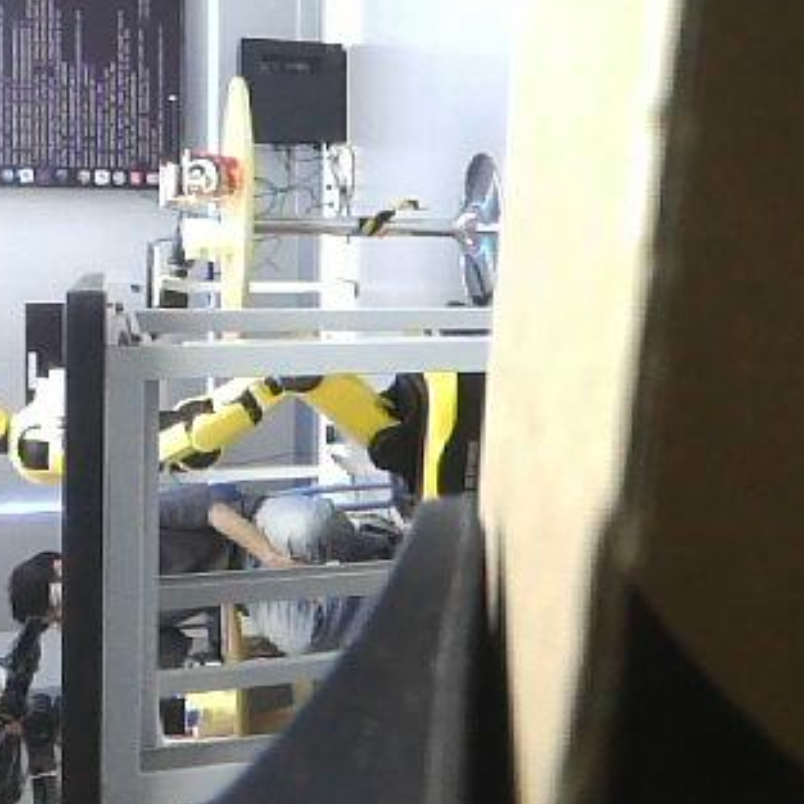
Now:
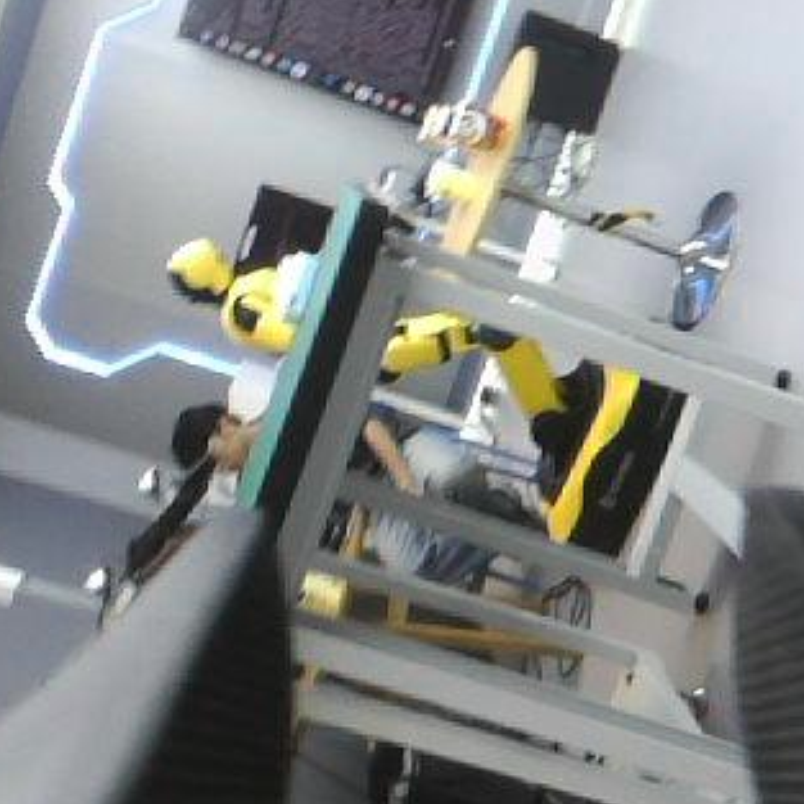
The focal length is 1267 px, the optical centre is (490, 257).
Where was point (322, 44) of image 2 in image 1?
[41, 142]
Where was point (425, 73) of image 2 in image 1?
[159, 136]
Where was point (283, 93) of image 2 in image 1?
[18, 204]
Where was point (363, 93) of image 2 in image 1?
[102, 177]
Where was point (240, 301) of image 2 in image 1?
[24, 437]
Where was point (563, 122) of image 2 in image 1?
[312, 139]
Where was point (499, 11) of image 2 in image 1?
[213, 49]
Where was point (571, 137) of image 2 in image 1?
[325, 151]
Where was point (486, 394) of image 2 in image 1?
[330, 432]
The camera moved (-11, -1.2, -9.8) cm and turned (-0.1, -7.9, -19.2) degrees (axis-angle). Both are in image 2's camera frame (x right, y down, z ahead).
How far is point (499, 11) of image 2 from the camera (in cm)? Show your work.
Match in image 1: (213, 49)
Lens distortion: small
Without the rotation = (213, 49) rotated by (0.1, 7.9, 19.2) degrees = (471, 1)
Parallax in x = 471 − 499 = -28 px
Pixels from centre = 471 − 490 = -19 px
Depth = (focal length × move right − pixels from centre × move ahead) ÷ parallax = (1267 × (-11) − (-19) × (-9.8)) ÷ (-28) = (-13937 − 186.2) ÷ (-28) = -14123.2 ÷ (-28) = 504.4 cm
